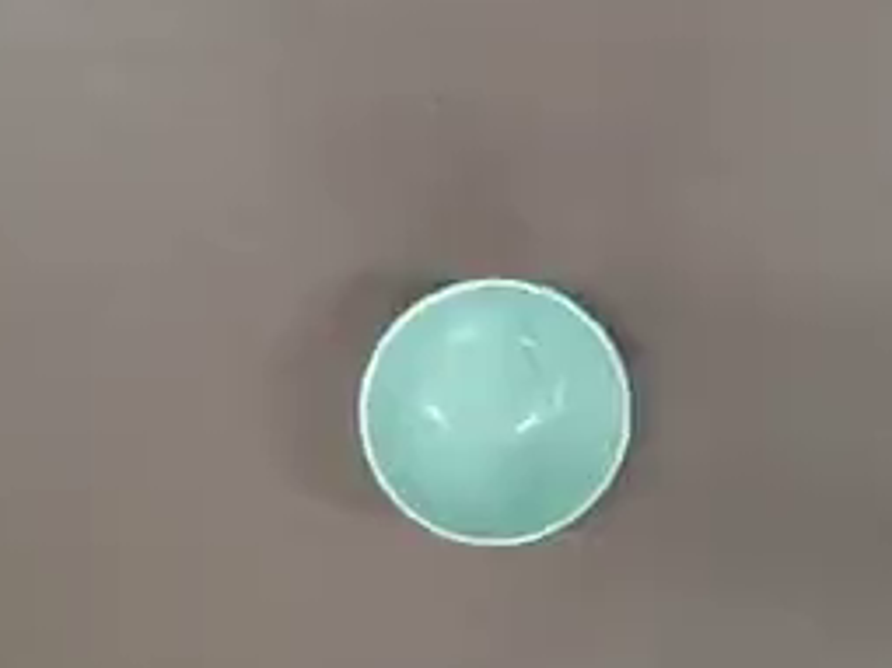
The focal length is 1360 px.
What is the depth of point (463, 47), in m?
0.638
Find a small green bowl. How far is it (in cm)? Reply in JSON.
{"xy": [494, 396], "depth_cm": 64.3}
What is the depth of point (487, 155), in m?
0.643
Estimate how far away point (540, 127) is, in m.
0.642
